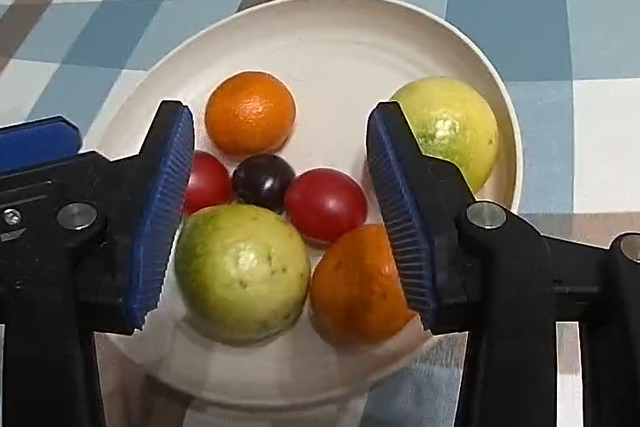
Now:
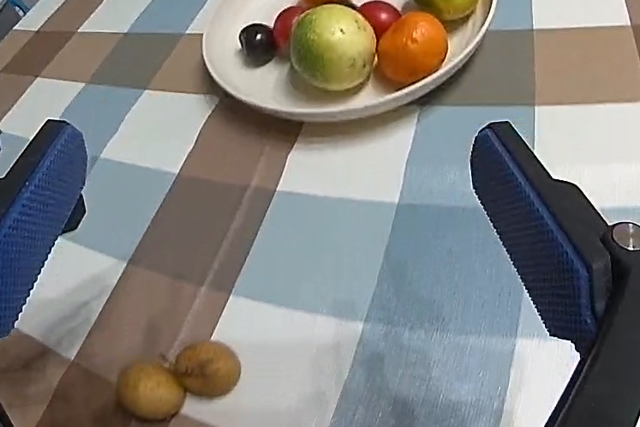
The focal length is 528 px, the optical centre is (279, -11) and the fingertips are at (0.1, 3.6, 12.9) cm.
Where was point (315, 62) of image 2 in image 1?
[207, 316]
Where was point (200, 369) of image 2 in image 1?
out of view
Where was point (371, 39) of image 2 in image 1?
[296, 280]
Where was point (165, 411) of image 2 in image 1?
out of view
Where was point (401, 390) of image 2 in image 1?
out of view
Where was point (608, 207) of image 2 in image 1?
out of view
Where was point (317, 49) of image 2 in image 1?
[205, 301]
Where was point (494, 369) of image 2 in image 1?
out of view
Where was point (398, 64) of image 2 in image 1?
[342, 323]
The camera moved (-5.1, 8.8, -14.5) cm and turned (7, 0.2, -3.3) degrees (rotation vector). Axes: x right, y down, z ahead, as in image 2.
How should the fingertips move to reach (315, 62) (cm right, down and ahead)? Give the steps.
Match in image 1: (207, 316)
Lens distortion: too large to triangulate
Estimated depth ~ 28.6 cm
Right of the camera = (x - centre x) * depth / focal length = (315 - 279) * 28.6 / 528 = 2.0 cm
Down from the camera = (y - centre y) * depth / focal length = (62 - (-11)) * 28.6 / 528 = 4.0 cm
Offset = (right, down, depth) - fingertips = (2.0, 4.0, 28.6) - (0.1, 3.6, 12.9) = (1.9, 0.4, 15.7) cm
Between the fingers? no
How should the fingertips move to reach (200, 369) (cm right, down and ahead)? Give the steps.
Match in image 1: out of view, so can't triangulate
Estimated depth ~ 16.9 cm
Right of the camera ~ -3.2 cm
Down from the camera ~ 15.2 cm
Offset = (right, down, depth) - fingertips = (-3.2, 15.2, 16.9) - (0.1, 3.6, 12.9) = (-3.3, 11.6, 4.0) cm
Between the fingers? no
